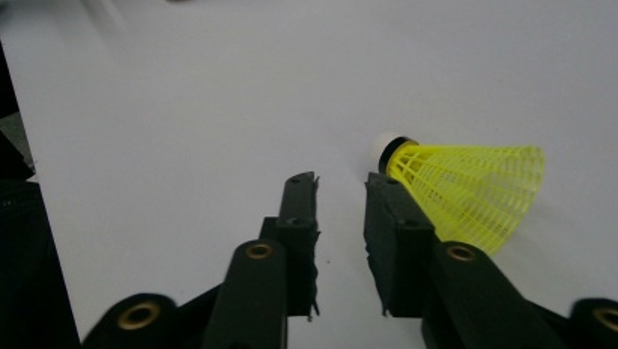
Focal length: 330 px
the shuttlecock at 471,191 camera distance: 12 cm
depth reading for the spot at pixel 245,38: 29 cm
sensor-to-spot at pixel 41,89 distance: 29 cm
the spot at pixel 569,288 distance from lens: 14 cm
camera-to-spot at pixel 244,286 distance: 6 cm
